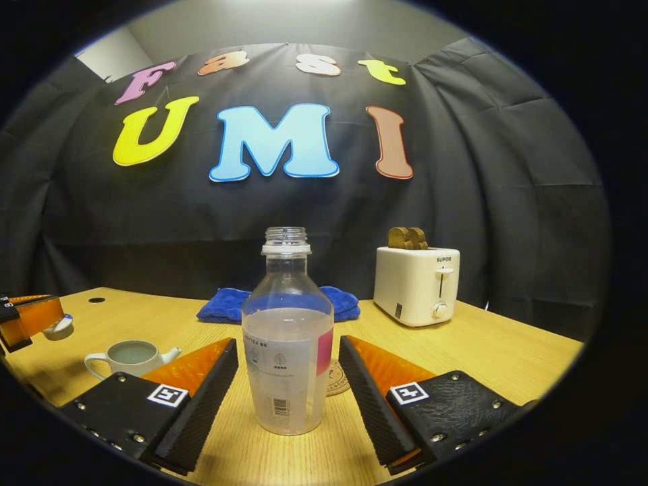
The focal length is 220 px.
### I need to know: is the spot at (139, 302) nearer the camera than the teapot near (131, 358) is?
No.

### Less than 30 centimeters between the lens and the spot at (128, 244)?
No.

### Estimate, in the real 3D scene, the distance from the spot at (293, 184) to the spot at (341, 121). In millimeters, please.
~313 millimeters.

